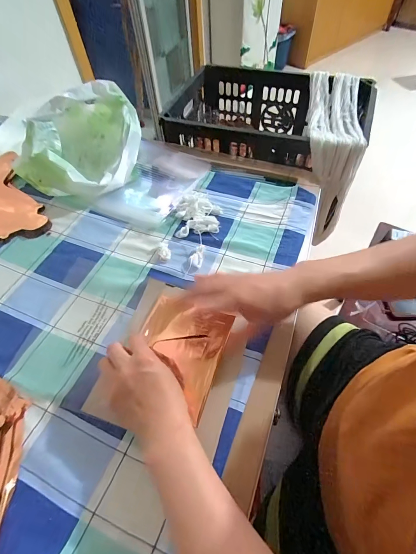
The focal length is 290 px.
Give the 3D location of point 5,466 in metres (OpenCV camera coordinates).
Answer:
(-0.214, 0.199, 0.303)

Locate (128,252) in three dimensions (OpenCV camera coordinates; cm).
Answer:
(-13.2, -4.0, 47.6)

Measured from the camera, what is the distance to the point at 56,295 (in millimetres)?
435

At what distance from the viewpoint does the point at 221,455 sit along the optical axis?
301 millimetres

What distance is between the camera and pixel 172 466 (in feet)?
0.834

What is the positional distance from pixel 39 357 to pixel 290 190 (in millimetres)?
486

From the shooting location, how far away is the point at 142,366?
29.9 cm

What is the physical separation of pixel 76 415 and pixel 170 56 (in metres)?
2.438

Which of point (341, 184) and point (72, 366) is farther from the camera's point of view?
point (341, 184)

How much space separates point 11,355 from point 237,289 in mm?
315

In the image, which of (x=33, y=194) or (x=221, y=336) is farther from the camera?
(x=33, y=194)

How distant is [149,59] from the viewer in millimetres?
1830

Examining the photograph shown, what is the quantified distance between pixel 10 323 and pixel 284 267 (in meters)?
0.408

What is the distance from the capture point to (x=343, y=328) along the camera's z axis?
552 millimetres

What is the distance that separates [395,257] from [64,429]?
425mm

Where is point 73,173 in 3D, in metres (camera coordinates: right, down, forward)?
(-0.238, -0.184, 0.508)

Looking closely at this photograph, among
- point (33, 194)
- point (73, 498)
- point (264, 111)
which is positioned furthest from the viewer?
point (264, 111)

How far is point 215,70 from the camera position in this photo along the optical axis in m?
0.791

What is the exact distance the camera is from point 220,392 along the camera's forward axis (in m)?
0.336

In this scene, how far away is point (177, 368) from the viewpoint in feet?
1.192

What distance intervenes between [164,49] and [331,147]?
1.979m

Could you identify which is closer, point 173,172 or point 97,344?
point 97,344

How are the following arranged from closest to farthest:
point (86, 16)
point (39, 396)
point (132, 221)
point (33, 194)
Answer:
point (39, 396) → point (132, 221) → point (33, 194) → point (86, 16)
